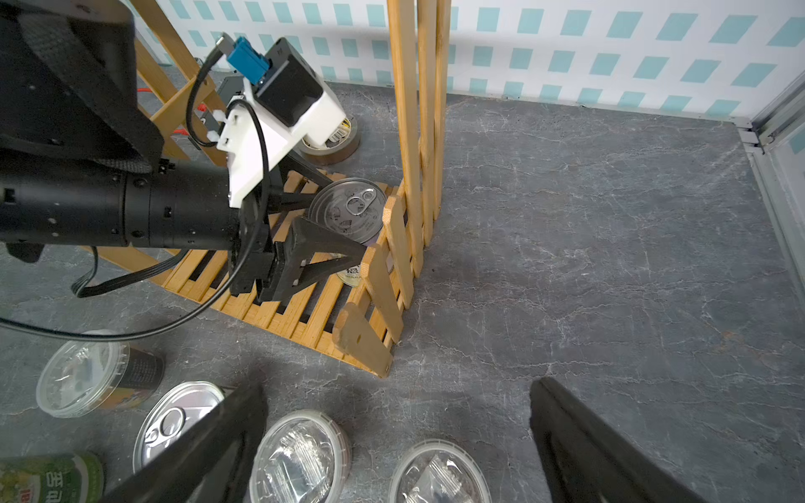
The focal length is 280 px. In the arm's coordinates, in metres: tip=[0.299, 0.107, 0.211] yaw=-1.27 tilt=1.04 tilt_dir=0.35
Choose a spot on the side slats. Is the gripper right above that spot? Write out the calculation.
Side slats: at (411, 130)
Spot straight below the gripper: (417, 425)
Error right in the image ~ 0.008 m, ignoring height (the point only appears left of the landing spot because of the viewpoint)
Error up in the image ~ 0.140 m
Image right, in the arm's axes = (cos(yaw), sin(yaw)) = (cos(-1.27), sin(-1.27)) = (0.296, -0.955)
Image up, in the arm's axes = (-sin(yaw), cos(yaw)) = (0.955, 0.296)
Move = error right * image right + error up * image up = 0.008 * (0.296, -0.955) + 0.140 * (0.955, 0.296) = (0.136, 0.034) m
Target = tip + move = (0.299, 0.107) + (0.136, 0.034) = (0.435, 0.141) m
Length of the move = sqrt(0.136**2 + 0.034**2) = 0.140 m
Lined up (within 0.02 m)? 0.140 >= 0.02, so no
